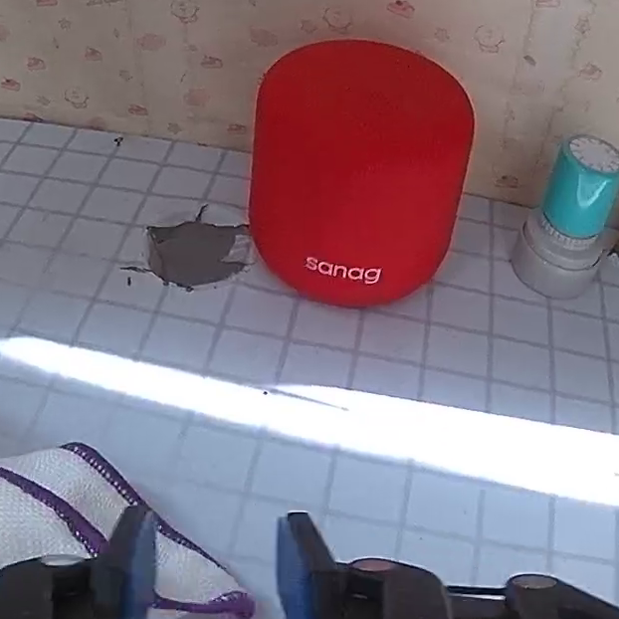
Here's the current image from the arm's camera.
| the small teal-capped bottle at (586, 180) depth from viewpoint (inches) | 9.3 |
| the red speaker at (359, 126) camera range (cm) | 22.2 |
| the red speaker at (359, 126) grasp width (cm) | 7.3 |
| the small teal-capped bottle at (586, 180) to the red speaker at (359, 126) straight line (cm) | 8.9 |
